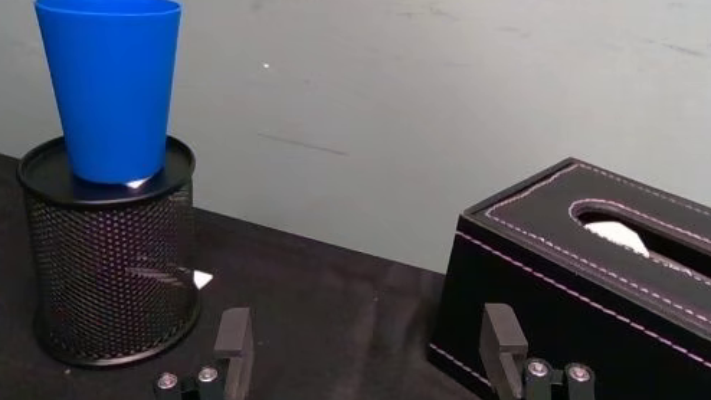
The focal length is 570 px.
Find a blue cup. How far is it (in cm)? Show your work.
Pixel: (111, 43)
Endpoints: (53, 88), (171, 88)
Span in pixels = 171 - 53 = 118 px
Real span ≈ 5.1 cm
Distance = focal length · real span / span in pixels = 570 · 5.1 / 118 = 24.6 cm
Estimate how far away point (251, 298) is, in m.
0.346
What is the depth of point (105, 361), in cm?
28.2
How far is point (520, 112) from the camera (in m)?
0.585
